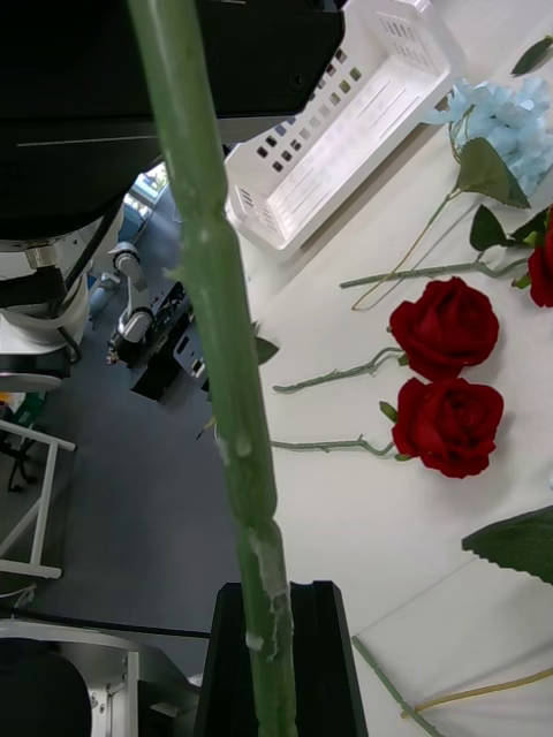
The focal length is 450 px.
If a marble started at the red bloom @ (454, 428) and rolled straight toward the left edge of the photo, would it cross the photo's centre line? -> yes
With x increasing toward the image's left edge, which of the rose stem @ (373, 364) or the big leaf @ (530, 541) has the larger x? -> the rose stem
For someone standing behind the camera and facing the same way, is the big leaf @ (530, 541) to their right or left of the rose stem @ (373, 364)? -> right
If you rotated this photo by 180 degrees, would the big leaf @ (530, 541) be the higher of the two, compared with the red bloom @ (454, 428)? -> yes
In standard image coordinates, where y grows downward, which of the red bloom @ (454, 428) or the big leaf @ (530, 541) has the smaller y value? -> the red bloom
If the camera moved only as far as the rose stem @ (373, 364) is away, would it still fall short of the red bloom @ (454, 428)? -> no
